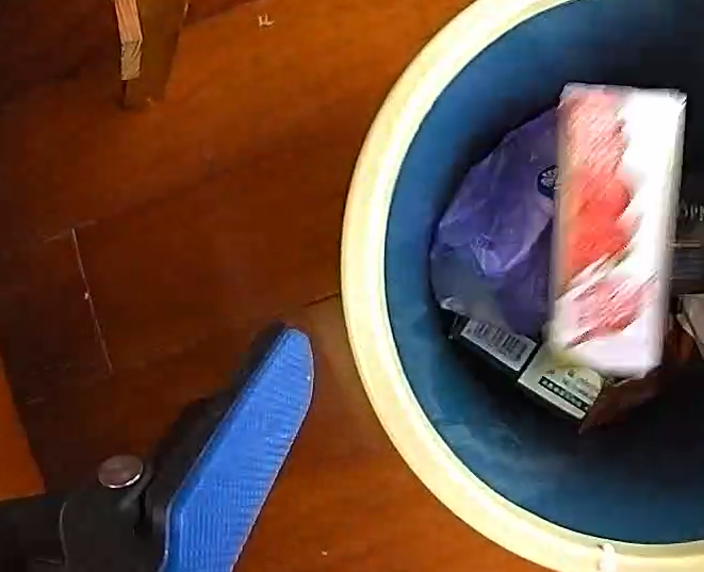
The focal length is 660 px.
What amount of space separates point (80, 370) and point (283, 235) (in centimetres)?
20.4

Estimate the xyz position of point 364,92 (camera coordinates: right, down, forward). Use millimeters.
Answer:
(7, -137, 457)

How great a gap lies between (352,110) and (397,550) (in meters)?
0.33

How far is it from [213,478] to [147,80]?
0.40 m

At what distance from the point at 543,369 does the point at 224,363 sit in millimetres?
234

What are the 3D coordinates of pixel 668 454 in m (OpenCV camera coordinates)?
(0.161, 0.096, 0.313)

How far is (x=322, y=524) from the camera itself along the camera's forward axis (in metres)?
0.48

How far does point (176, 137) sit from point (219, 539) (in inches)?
17.03

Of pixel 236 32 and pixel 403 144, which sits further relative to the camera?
pixel 236 32

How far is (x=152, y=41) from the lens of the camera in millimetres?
371

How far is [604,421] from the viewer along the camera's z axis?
37.3 centimetres

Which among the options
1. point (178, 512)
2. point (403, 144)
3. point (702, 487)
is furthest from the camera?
point (702, 487)

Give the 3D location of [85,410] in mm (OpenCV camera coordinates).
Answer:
(-218, 105, 491)

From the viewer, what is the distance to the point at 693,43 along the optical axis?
245 millimetres

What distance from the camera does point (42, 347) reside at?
1.620 ft

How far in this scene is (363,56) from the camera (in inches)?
17.94

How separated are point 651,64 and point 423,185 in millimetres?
129

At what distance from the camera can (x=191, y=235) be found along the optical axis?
1.573 ft

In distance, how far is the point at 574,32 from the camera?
24.2cm

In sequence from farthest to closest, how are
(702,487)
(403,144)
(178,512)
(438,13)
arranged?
(438,13), (702,487), (403,144), (178,512)

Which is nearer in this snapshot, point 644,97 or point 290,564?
point 644,97

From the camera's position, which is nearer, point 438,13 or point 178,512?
point 178,512

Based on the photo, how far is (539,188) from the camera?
1.085ft
